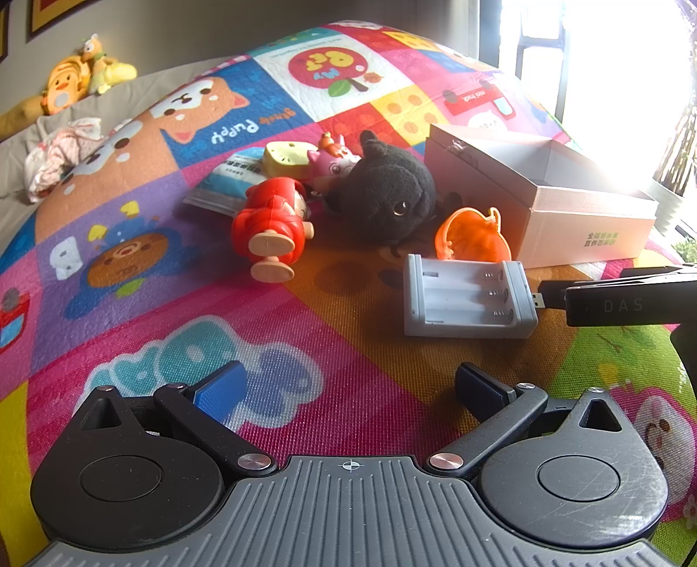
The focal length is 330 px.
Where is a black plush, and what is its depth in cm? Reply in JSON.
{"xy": [388, 196], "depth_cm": 20.9}
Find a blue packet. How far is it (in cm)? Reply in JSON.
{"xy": [231, 181], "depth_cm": 26.8}
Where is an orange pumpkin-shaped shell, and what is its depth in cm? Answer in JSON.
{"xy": [473, 238], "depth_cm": 20.1}
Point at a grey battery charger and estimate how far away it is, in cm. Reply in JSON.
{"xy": [468, 297], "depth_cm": 18.3}
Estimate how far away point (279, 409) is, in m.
0.140
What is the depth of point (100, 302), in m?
0.191
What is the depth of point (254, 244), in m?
0.183
